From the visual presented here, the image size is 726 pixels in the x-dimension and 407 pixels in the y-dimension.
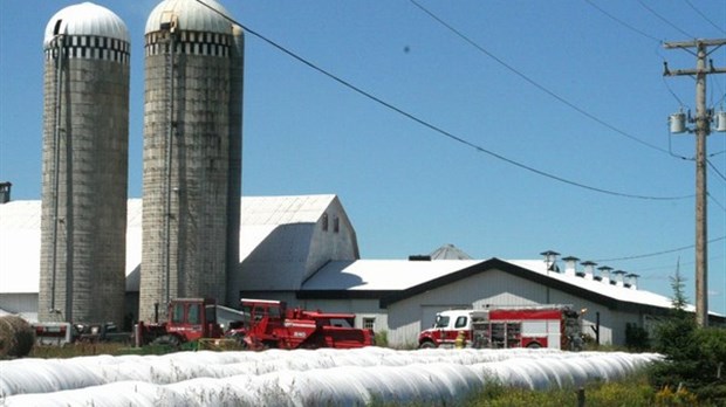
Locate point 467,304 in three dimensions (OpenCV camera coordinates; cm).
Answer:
(473, 457, 5938)

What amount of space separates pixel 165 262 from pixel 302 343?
16.7 meters

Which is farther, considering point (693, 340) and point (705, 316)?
point (705, 316)

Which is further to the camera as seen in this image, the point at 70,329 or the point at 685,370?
the point at 70,329

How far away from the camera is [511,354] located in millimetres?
36094

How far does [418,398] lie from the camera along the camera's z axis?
65.6 feet

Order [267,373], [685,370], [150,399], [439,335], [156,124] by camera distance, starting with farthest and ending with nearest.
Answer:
[156,124] > [439,335] > [685,370] > [267,373] > [150,399]

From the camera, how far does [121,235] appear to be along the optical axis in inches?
2475

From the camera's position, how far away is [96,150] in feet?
203

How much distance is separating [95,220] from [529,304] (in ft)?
67.5

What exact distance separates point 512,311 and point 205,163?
57.9 ft

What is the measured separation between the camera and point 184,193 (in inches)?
2411

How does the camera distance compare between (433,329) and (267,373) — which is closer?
(267,373)

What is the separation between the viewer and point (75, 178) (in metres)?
61.7

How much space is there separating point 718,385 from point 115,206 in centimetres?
4082

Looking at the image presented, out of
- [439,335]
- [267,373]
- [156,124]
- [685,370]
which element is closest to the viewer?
[267,373]

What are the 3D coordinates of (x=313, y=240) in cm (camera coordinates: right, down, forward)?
(-250, 185, 6606)

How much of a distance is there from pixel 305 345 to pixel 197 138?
58.6ft

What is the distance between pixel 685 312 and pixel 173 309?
2545 centimetres

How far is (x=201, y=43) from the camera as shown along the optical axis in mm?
61656

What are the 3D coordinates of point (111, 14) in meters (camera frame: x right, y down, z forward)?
(-12.20, -9.18, 63.94)

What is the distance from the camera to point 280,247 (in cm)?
6612

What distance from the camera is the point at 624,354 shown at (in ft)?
120
